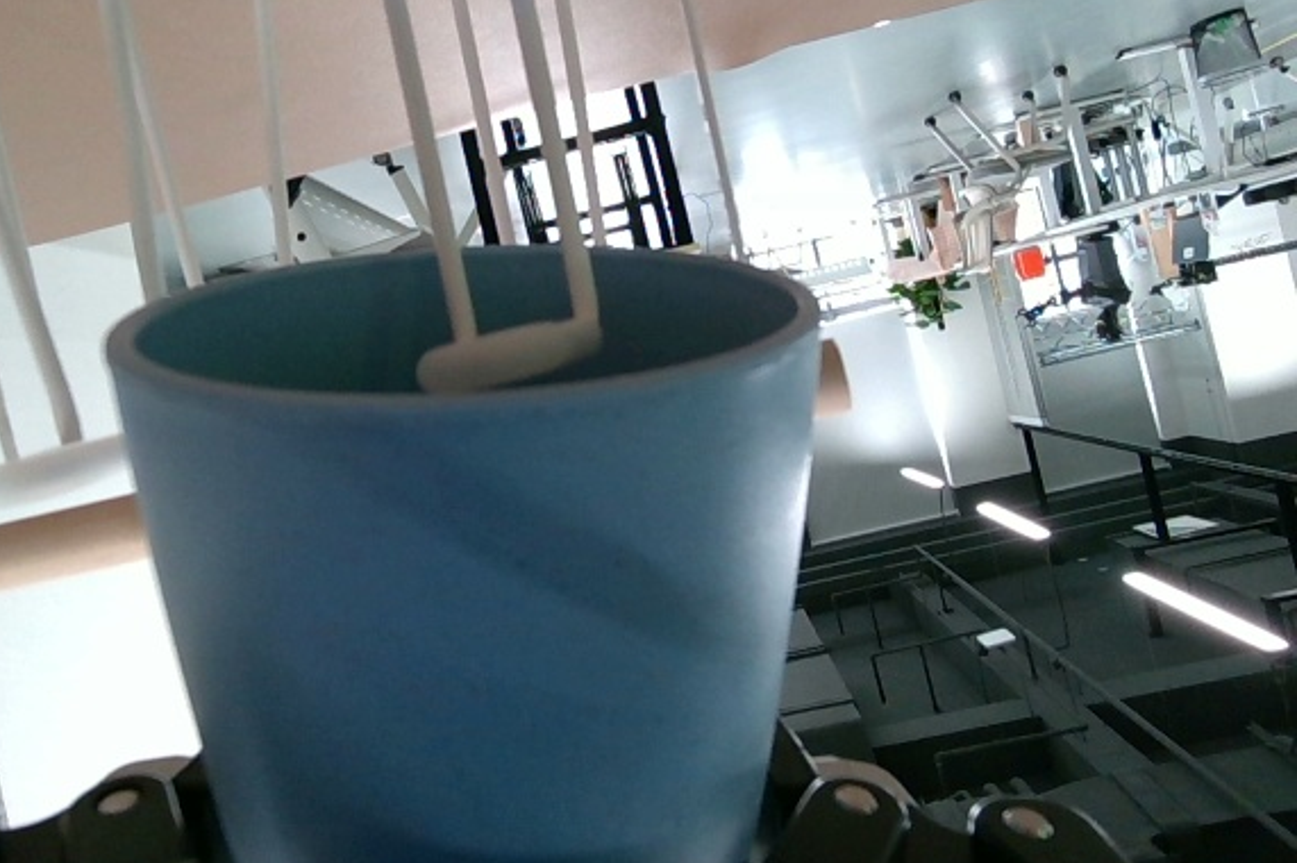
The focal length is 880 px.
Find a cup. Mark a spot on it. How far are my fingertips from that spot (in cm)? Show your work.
Where the fingertips would meet: pixel (522, 687), depth ≈ 16.4 cm
Cup: pixel (469, 575), depth ≈ 7.5 cm
Forward = object depth - fingertip depth = 7.5 - 16.4 = -8.9 cm
Right of the fingertips ≈ 0.1 cm
Down from the fingertips ≈ -4.3 cm
Straight-line distance = √(forward² + right² + down²) = √((-8.9)² + 0.1² + (-4.3)²) = 9.9 cm
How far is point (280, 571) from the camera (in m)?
0.08
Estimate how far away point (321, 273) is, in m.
0.12
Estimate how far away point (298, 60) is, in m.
0.37
